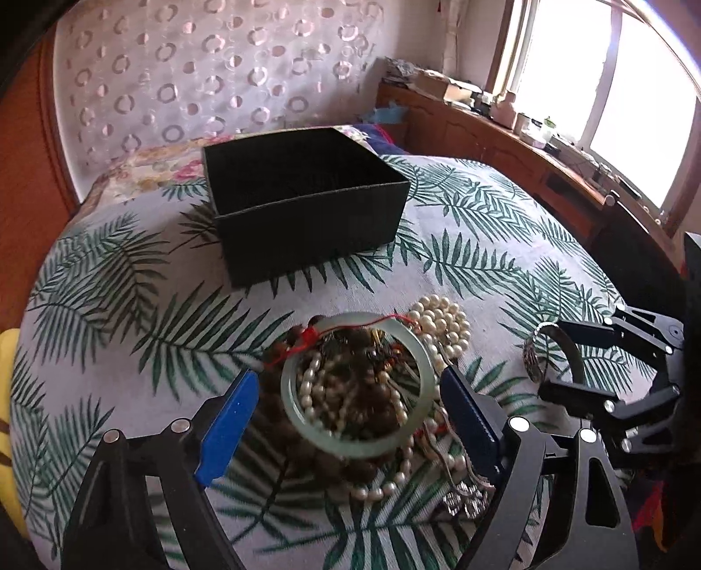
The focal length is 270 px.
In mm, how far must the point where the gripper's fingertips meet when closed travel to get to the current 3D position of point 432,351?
46

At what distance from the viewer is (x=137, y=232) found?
18.9 cm

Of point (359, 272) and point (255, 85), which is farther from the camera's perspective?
point (255, 85)

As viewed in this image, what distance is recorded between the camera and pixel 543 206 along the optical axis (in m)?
0.986

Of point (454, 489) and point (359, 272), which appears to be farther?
point (359, 272)

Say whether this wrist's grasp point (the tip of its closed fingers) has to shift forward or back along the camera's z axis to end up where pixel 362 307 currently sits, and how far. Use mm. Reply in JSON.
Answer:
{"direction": "forward", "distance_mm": 38}

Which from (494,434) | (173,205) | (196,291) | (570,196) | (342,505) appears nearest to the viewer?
(494,434)

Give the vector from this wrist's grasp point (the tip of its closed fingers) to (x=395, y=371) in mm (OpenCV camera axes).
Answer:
(23, 2, 0)

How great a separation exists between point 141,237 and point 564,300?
1.329ft

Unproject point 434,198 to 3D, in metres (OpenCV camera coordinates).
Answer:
(0.093, -0.110, 0.273)

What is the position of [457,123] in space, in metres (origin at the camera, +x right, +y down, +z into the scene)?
(0.629, -1.024, 1.242)

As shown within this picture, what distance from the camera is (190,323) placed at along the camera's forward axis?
144 millimetres

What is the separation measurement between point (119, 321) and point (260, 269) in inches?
4.38

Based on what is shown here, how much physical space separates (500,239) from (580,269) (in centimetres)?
13.6

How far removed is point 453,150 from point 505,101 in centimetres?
49.3

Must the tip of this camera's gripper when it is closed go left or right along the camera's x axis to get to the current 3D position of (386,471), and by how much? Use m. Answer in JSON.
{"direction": "right", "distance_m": 0.018}

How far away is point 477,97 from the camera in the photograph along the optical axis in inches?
50.26

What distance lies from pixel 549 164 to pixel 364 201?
127.4cm

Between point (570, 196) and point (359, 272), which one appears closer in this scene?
point (359, 272)

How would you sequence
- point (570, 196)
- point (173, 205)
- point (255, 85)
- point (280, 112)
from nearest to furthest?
1. point (173, 205)
2. point (570, 196)
3. point (255, 85)
4. point (280, 112)

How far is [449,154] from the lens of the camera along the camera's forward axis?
1.394 m

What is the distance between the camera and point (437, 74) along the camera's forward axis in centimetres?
122.1

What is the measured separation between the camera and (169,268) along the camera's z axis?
16.8cm

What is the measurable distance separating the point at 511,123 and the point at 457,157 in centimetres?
43.2

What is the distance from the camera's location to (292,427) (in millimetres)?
109

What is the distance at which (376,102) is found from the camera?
69.96 inches

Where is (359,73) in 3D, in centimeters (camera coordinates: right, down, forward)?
(7.6, -171.8, 153.1)
